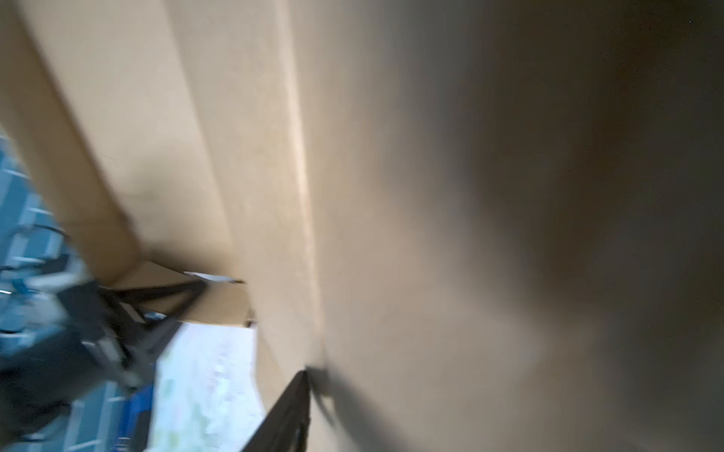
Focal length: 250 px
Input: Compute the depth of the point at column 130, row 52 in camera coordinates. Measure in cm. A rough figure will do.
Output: I'd say 16 cm.
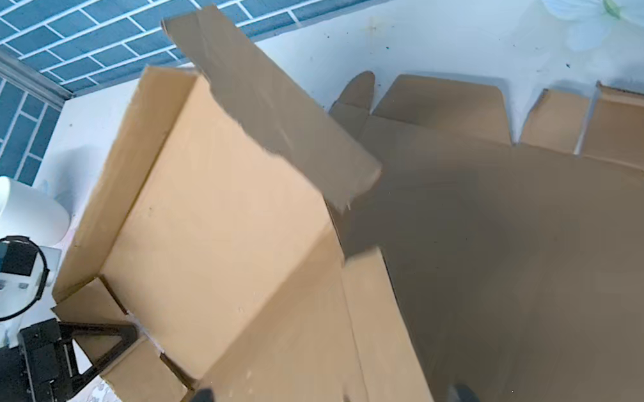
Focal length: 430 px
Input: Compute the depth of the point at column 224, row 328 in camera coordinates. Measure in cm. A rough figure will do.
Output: I'd say 38 cm.
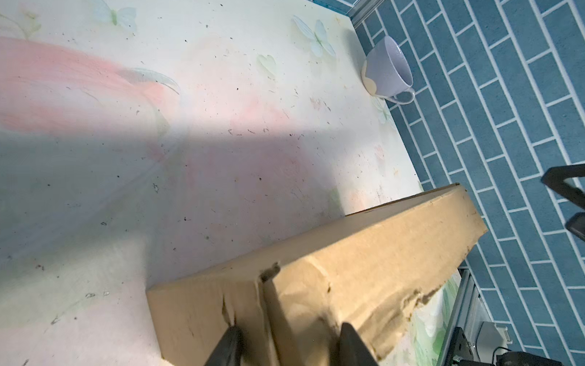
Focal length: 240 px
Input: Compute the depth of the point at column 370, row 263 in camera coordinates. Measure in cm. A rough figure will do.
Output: I'd say 12 cm.
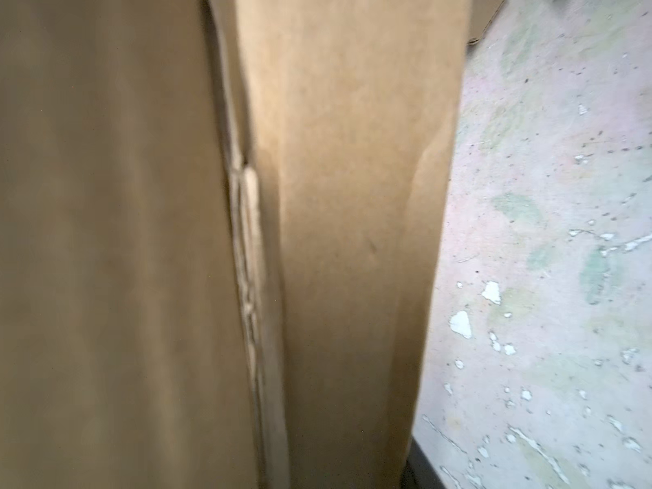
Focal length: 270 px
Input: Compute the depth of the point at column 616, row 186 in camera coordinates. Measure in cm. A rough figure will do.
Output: I'd say 17 cm.
